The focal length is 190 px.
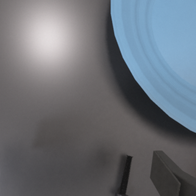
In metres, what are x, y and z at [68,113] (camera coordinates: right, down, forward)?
(-0.026, 0.013, 0.162)

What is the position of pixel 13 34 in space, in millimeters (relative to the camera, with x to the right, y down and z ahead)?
(-75, -56, 163)

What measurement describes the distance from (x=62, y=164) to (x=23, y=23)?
0.425 ft

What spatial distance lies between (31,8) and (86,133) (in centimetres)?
12.5

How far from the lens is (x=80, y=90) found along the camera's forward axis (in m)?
0.168

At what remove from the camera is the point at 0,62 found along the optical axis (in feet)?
0.510

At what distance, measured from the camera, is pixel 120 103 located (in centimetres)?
17.6

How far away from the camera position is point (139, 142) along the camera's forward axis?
0.568 ft

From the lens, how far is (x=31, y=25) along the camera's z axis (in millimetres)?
169

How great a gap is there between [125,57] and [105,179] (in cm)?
10.3

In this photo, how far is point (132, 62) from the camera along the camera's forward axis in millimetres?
160

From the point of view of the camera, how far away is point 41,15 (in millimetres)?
173

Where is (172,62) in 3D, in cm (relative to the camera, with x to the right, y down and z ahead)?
(7.2, -3.4, 19.2)

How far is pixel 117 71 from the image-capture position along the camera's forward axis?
0.593ft

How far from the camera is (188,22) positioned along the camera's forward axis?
0.206 metres
